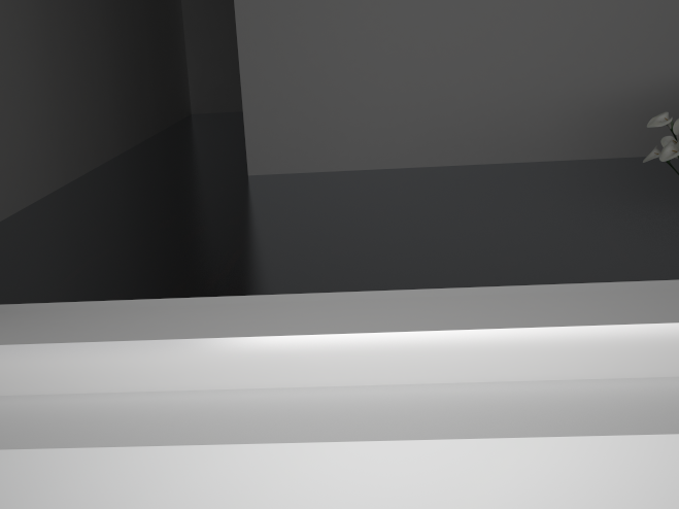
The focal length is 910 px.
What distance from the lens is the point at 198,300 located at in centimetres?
132

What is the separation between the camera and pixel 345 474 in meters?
1.39

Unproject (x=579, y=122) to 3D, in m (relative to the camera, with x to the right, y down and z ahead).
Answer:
(1.74, -0.96, 6.49)

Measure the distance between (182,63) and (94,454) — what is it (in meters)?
9.43

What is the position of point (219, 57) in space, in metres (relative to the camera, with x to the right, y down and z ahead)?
(-1.41, -2.32, 10.52)

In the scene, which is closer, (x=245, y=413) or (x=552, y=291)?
(x=245, y=413)

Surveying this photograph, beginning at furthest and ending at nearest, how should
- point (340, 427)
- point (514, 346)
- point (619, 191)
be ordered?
point (619, 191), point (514, 346), point (340, 427)

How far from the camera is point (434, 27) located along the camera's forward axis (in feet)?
20.9

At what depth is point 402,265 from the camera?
437 cm

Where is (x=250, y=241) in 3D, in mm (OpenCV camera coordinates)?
(-482, -73, 4964)

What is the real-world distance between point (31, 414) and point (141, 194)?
217 inches

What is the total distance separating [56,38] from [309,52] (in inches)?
76.5

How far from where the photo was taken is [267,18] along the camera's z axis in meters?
6.45

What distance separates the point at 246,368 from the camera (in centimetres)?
101

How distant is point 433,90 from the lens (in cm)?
650

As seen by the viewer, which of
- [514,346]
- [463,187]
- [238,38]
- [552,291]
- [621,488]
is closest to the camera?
[514,346]

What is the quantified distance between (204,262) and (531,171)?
267 cm

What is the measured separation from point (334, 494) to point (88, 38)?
6.68 metres

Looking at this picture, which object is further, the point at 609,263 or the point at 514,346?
the point at 609,263

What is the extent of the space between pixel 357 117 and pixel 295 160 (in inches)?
22.1

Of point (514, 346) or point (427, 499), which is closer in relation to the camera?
point (514, 346)

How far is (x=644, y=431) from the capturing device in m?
0.87

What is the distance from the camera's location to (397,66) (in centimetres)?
648
